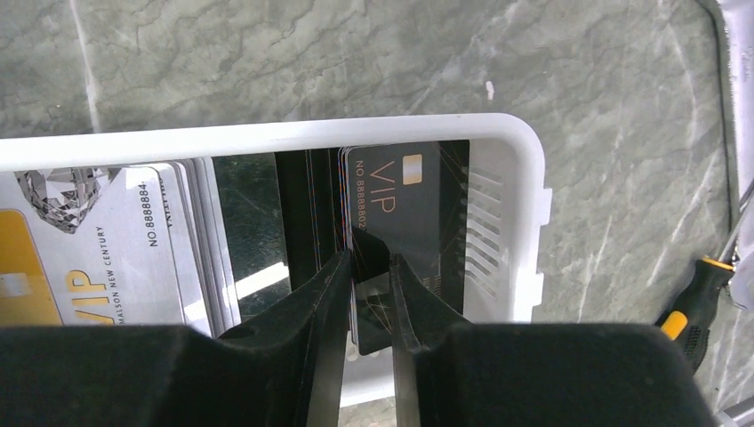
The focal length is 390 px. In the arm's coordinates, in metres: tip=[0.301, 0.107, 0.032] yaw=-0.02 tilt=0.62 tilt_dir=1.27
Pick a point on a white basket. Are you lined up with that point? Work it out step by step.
White basket: pixel (509, 197)
Where the gripper would land if lowered straight down: (368, 257)
Gap right in the image ≈ 0.058 m
Gap up in the image ≈ 0.022 m
Image right, in the arm's axes = (cos(yaw), sin(yaw)) = (cos(-0.02), sin(-0.02)) = (1.000, -0.020)
Image up, in the arm's axes = (-sin(yaw), cos(yaw)) = (0.020, 1.000)
Move = gap right × image right + gap up × image up = 0.058 × (1.000, -0.020) + 0.022 × (0.020, 1.000) = (0.058, 0.021) m
Target = tip + move = (0.301, 0.107) + (0.058, 0.021) = (0.359, 0.128) m
Length of the move = √(0.058² + 0.021²) = 0.062 m
Lined up (within 0.02 m)? 0.062 ≥ 0.02, so no
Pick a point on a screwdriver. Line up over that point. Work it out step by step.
Screwdriver: pixel (684, 322)
Where the gripper would land if lowered straight down: (368, 257)
Gap right in the image ≈ 0.185 m
Gap up in the image ≈ -0.062 m
Image right, in the arm's axes = (cos(yaw), sin(yaw)) = (cos(-0.02), sin(-0.02)) = (1.000, -0.020)
Image up, in the arm's axes = (-sin(yaw), cos(yaw)) = (0.020, 1.000)
Move = gap right × image right + gap up × image up = 0.185 × (1.000, -0.020) + (-0.062) × (0.020, 1.000) = (0.184, -0.066) m
Target = tip + move = (0.301, 0.107) + (0.184, -0.066) = (0.485, 0.041) m
Length of the move = √(0.184² + (-0.066)²) = 0.195 m
Lined up before moving (within 0.02 m)? 0.195 ≥ 0.02, so no
